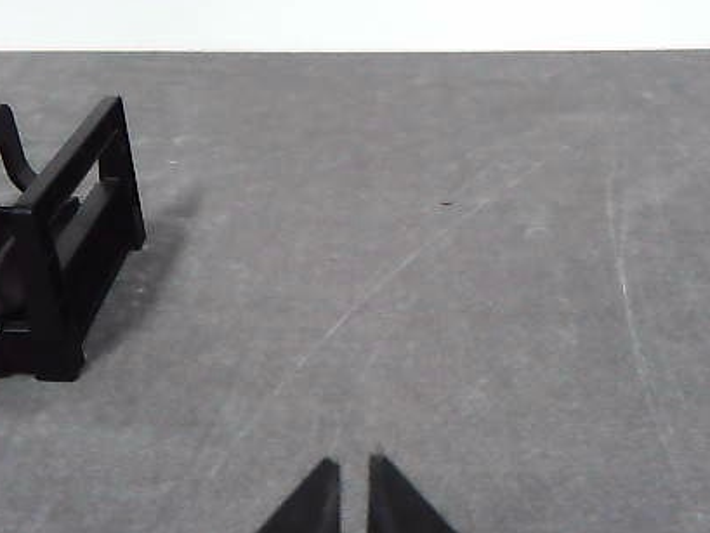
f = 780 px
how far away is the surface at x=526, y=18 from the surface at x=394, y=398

Roughly 48.5 cm

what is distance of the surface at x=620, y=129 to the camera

Roughly 55.6 cm

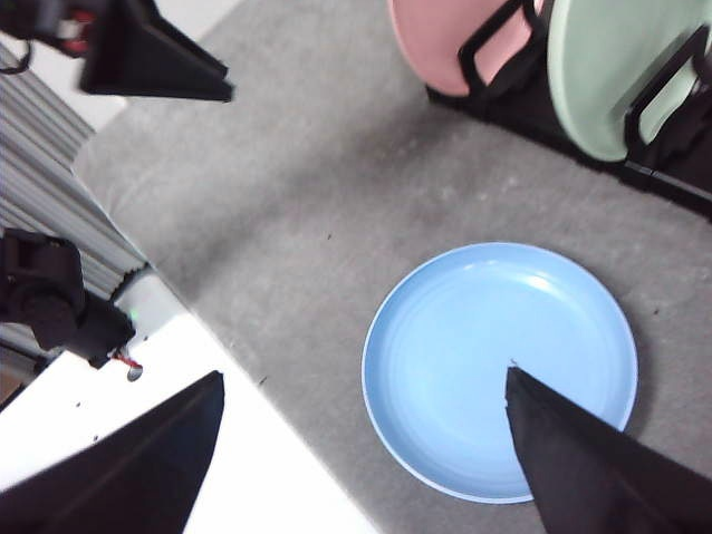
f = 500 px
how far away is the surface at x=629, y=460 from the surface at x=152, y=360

Roughly 51.8 cm

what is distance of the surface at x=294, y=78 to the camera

Roughly 68.4 cm

